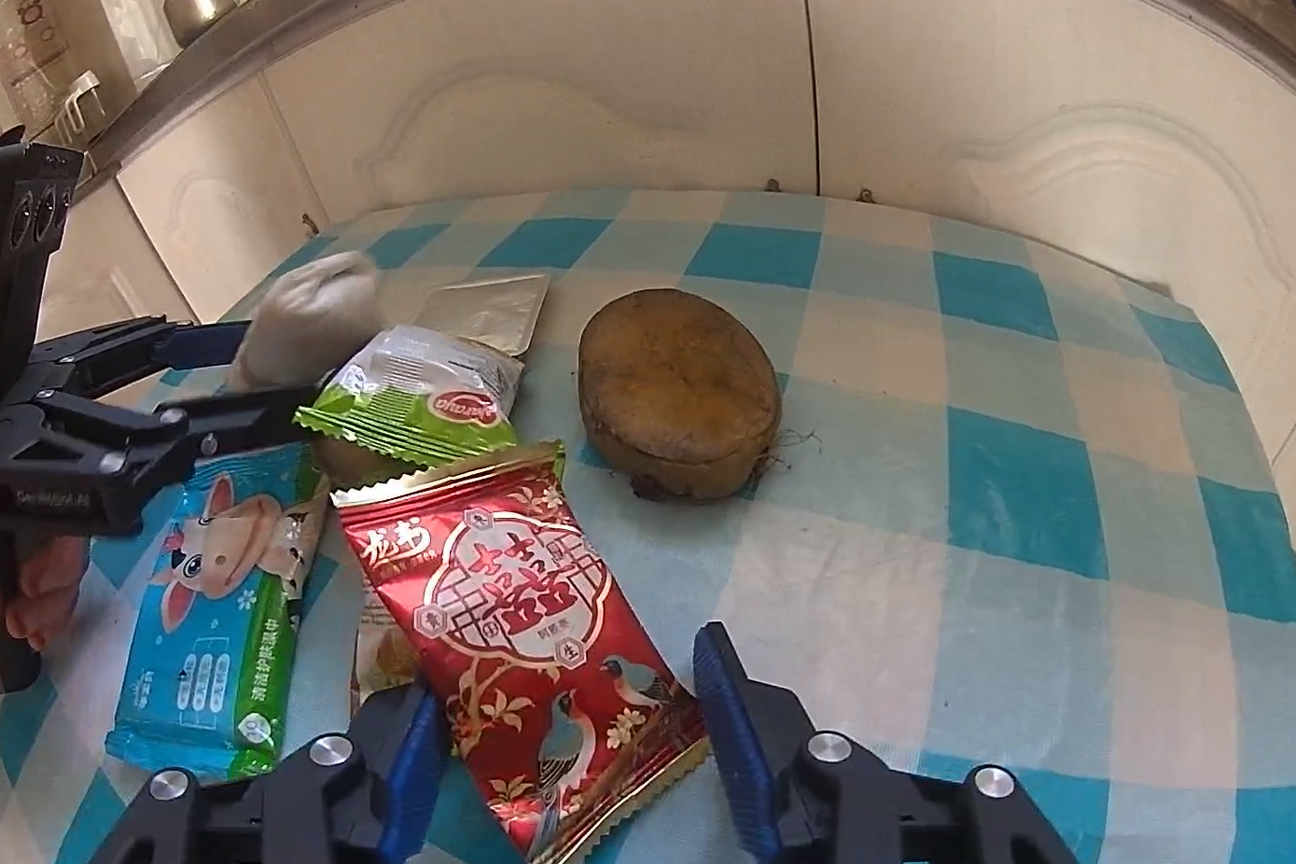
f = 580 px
**Question:** So to get the round brown disc to the red wrapper, are we moving it closer to the camera or farther from the camera?
[A] closer
[B] farther
**Answer:** A

**Question:** which direction does the red wrapper need to be dragged to reach the cartoon animal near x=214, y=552, right or left?
[A] right
[B] left
**Answer:** B

**Question:** On screen, relative to the red wrapper, is the cartoon animal up or down?
[A] up
[B] down
**Answer:** A

**Question:** So to get the cartoon animal to the red wrapper, are we moving it closer to the camera or farther from the camera?
[A] farther
[B] closer
**Answer:** B

**Question:** With respect to the red wrapper, does the round brown disc appear down or up in the frame?
[A] down
[B] up
**Answer:** B

**Question:** The round brown disc is the destination. Which way should the cartoon animal be pushed: left or right?
[A] right
[B] left
**Answer:** A

**Question:** Would a 100 millimeters gap between the fingers be too small for the round brown disc?
[A] No
[B] Yes
**Answer:** A

